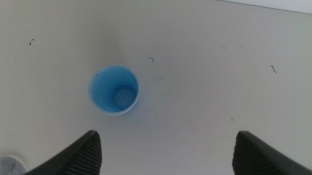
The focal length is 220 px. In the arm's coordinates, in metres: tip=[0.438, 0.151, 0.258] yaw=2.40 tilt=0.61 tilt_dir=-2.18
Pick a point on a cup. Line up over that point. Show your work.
Cup: at (114, 90)
Going straight down, the gripper lands at: (174, 144)
Offset right in the picture ~ -0.102 m
Offset up in the picture ~ 0.090 m
Picture right, in the arm's axes = (cos(yaw), sin(yaw)) = (cos(2.40), sin(2.40)) = (-0.737, 0.675)
Picture up, in the arm's axes = (-sin(yaw), cos(yaw)) = (-0.675, -0.737)
Move = offset right * picture right + offset up * picture up = -0.102 * (-0.737, 0.675) + 0.090 * (-0.675, -0.737) = (0.014, -0.135) m
New position = tip + move = (0.438, 0.151) + (0.014, -0.135) = (0.452, 0.016) m
Length of the move = sqrt(0.014**2 + (-0.135)**2) = 0.136 m
Lined up to begin with (within 0.02 m)? 0.136 >= 0.02, so no
